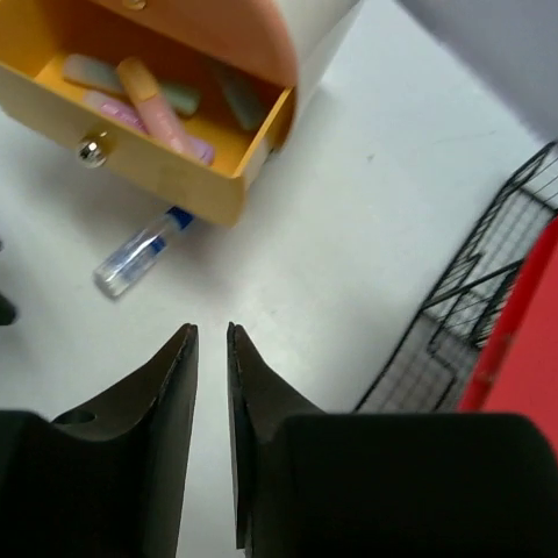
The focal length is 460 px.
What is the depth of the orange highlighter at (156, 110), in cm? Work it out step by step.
True size: about 2.2 cm
Edge pixels: (142, 118), (167, 104)
Size in the image = sqrt((167 - 142)^2 + (118 - 104)^2) = 29 px
Distance = focal length * true size / size in the image = 460 * 2.2 / 29 = 34.9 cm
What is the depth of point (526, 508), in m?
0.030
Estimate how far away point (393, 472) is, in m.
0.031
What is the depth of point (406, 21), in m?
0.541
